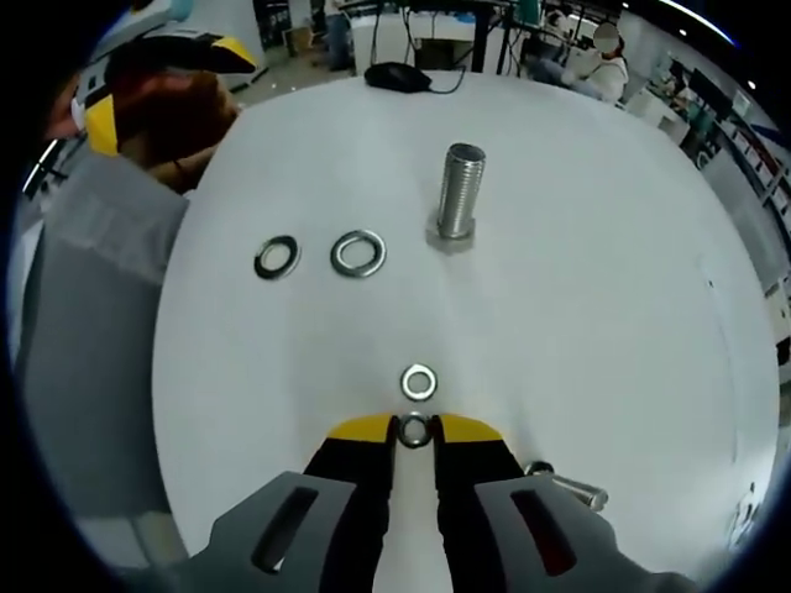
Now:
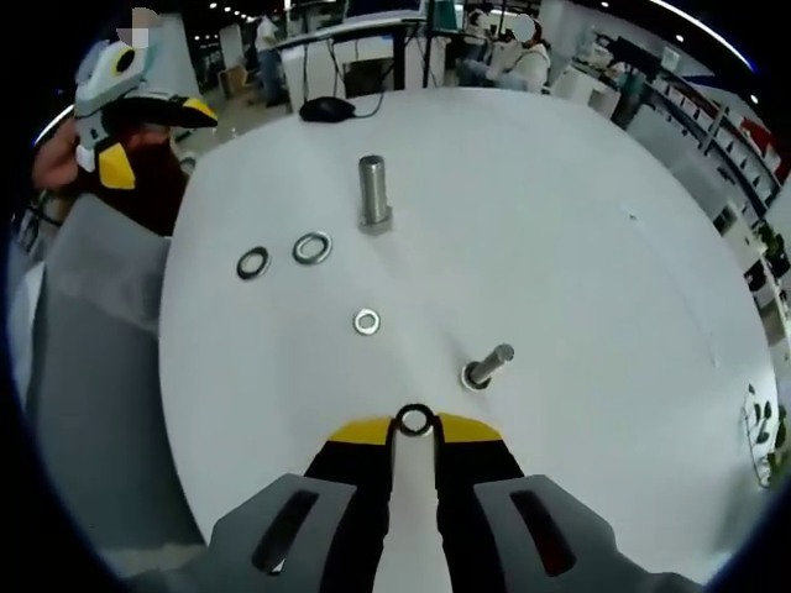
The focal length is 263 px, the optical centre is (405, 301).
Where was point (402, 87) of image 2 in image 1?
[480, 70]
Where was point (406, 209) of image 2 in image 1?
[486, 221]
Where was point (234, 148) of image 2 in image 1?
[282, 106]
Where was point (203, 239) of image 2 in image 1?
[224, 210]
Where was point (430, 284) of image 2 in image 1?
[509, 341]
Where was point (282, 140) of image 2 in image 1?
[341, 103]
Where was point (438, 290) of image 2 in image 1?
[516, 352]
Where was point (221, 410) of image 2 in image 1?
[217, 441]
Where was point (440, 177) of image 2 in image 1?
[532, 187]
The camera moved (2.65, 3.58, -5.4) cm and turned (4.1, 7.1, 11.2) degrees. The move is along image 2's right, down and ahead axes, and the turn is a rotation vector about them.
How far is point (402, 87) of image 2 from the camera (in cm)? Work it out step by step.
Match in image 1: (480, 70)
Lens distortion: too large to triangulate
Estimated depth ≈ 62.4 cm
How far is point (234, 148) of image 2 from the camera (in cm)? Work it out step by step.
Match in image 1: (282, 106)
Lens distortion: too large to triangulate
Estimated depth ≈ 33.5 cm
